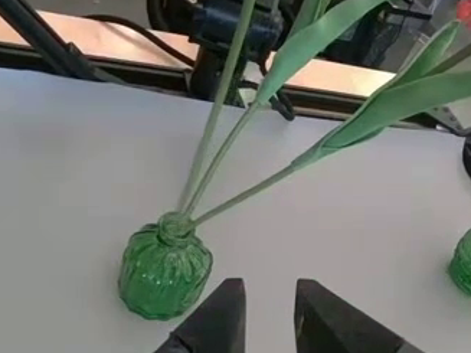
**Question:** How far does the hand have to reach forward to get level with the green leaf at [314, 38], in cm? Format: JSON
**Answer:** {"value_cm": 19.8}

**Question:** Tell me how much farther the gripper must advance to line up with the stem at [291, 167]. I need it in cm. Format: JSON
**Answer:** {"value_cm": 15.5}

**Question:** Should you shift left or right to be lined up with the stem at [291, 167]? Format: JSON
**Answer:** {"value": "right"}

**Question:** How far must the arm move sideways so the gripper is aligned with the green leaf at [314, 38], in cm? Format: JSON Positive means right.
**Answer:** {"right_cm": 4.0}

